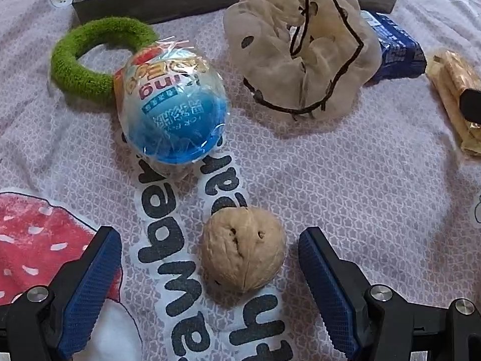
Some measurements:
<question>Based on real dimensions, which is larger, the beige scrunchie or the walnut?
[1] the walnut
[2] the beige scrunchie</question>
<answer>2</answer>
<question>The beige scrunchie doesn't move. Which direction in the frame, up or down, does the blue-and-white wrapped egg have to travel to reach it?
[1] down
[2] up</question>
<answer>2</answer>
<question>In comparison with the blue-and-white wrapped egg, is the beige scrunchie positioned left or right in the photo?
[1] left
[2] right</question>
<answer>2</answer>
<question>If the gripper picked up the walnut, would it bring it closer to the camera or farther from the camera to place it at the beige scrunchie?
[1] farther
[2] closer</question>
<answer>1</answer>
<question>In this photo, which way must the blue-and-white wrapped egg travel vertically to reach the walnut: up or down?
[1] up
[2] down</question>
<answer>2</answer>
